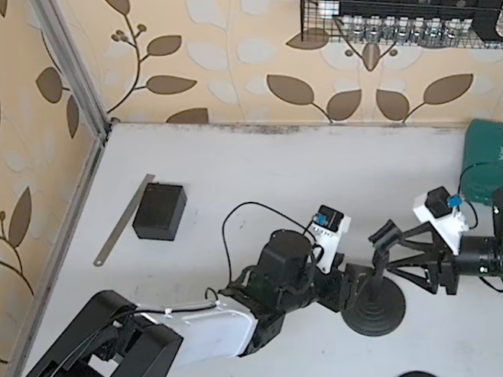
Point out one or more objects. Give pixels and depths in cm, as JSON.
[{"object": "socket set rail black", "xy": [404, 9], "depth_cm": 85.6}, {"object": "small black box", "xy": [159, 216], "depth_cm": 102.8}]
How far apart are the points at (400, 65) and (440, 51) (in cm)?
8.4
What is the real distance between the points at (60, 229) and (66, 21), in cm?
40.4
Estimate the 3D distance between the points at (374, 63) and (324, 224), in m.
0.46
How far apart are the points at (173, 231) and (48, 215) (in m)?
0.24
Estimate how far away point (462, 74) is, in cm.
116.0
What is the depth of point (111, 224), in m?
1.07
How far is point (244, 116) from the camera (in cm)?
124.9
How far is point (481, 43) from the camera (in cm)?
91.1
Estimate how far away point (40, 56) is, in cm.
106.7
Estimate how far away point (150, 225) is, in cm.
102.2
